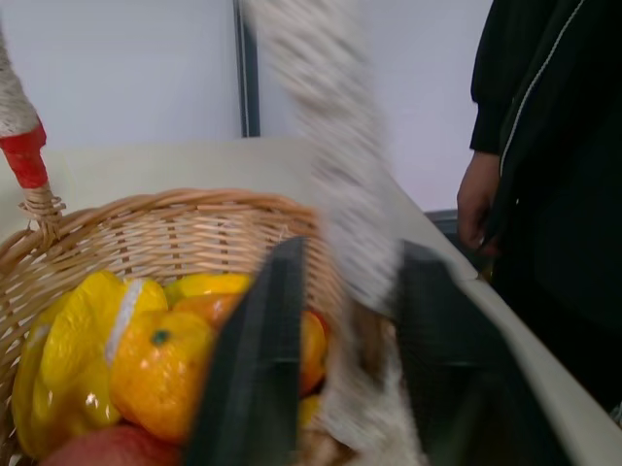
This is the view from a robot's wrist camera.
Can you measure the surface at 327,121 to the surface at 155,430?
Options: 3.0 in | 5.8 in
5.8 in
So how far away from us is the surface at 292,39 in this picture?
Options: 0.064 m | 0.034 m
0.064 m
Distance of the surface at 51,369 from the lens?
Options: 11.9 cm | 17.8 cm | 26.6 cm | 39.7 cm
17.8 cm
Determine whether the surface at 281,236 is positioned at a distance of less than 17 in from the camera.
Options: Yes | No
Yes
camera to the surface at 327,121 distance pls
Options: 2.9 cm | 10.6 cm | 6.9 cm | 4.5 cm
6.9 cm
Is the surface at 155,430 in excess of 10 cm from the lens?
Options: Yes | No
Yes
